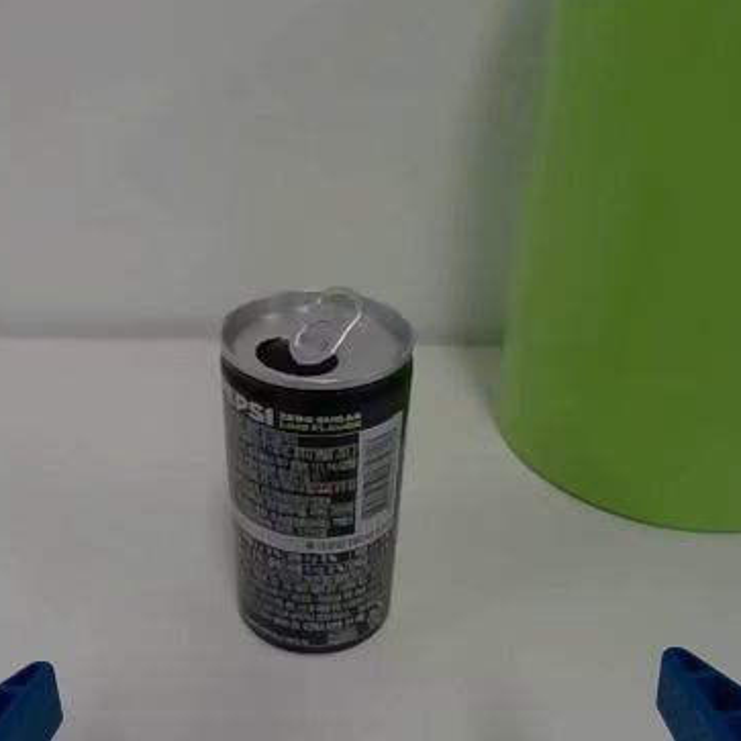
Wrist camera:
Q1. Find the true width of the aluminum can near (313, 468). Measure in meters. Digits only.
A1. 0.050

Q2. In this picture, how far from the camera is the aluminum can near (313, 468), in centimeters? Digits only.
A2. 21.1

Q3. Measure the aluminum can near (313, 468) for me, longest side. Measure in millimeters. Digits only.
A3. 113

